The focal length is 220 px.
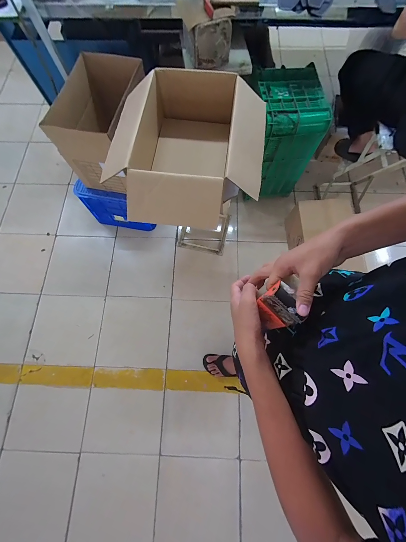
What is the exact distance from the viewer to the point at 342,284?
14.14 inches

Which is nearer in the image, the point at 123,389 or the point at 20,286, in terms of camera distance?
the point at 123,389

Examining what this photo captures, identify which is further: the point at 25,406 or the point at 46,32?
the point at 25,406

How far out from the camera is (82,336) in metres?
1.278

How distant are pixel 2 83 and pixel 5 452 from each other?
8.520ft

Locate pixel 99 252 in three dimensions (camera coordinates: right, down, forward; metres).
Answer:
(-0.659, -0.116, 1.425)

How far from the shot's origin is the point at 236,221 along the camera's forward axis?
1479mm

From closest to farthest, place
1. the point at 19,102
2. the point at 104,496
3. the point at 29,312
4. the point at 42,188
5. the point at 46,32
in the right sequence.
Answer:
the point at 46,32
the point at 104,496
the point at 29,312
the point at 42,188
the point at 19,102

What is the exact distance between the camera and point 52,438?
112.0 cm

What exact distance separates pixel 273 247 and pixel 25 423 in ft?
5.407

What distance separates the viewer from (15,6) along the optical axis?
2.720ft

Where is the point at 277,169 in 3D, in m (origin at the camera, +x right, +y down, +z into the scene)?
(0.415, -0.569, 1.250)

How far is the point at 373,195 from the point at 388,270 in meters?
1.658

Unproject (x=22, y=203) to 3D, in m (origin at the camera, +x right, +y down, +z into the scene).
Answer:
(-1.189, -0.443, 1.476)

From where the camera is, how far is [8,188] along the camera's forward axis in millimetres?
1624

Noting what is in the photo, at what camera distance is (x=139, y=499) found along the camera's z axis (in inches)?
41.61

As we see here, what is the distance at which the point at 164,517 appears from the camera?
1.024 metres

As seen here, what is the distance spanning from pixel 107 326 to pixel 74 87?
1178 millimetres

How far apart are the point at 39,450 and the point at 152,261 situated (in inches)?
43.30

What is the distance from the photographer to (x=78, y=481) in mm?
1068

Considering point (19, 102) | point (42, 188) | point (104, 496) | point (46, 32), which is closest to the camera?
point (46, 32)

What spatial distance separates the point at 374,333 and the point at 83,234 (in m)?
1.579
